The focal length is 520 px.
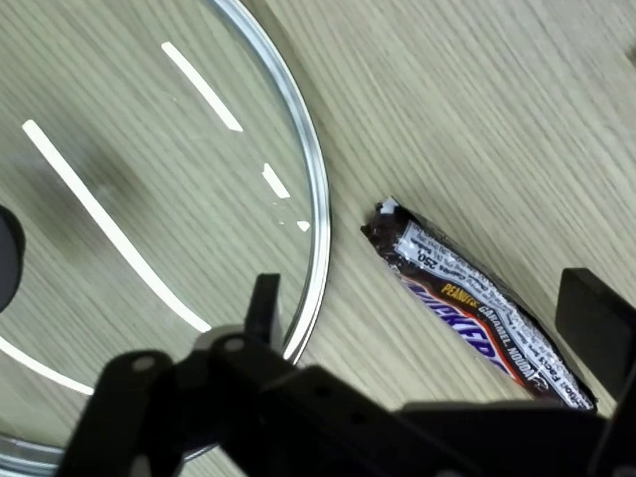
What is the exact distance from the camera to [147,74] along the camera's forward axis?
233 millimetres

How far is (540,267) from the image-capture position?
0.777ft

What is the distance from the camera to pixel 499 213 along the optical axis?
0.233 meters

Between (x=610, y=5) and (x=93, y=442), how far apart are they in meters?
0.238

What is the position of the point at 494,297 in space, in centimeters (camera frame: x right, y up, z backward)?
(7.3, -2.4, -21.3)

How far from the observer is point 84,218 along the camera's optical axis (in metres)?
0.250

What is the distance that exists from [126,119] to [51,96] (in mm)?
36

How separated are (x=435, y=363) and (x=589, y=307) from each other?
0.391 ft

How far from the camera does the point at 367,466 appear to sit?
0.074m

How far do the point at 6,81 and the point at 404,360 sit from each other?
0.749ft

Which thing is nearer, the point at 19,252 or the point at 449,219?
the point at 19,252

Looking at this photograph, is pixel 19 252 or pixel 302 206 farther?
pixel 302 206

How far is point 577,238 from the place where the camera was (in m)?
0.232

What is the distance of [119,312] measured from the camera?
260mm

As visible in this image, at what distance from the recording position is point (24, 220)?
253 mm

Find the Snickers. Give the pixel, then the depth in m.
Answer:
(478, 309), 0.221 m

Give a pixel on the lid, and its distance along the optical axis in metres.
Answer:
[86, 226], 0.251 metres

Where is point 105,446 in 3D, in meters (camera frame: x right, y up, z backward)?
(-0.035, -0.035, -0.086)

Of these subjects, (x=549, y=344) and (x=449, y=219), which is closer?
(x=549, y=344)
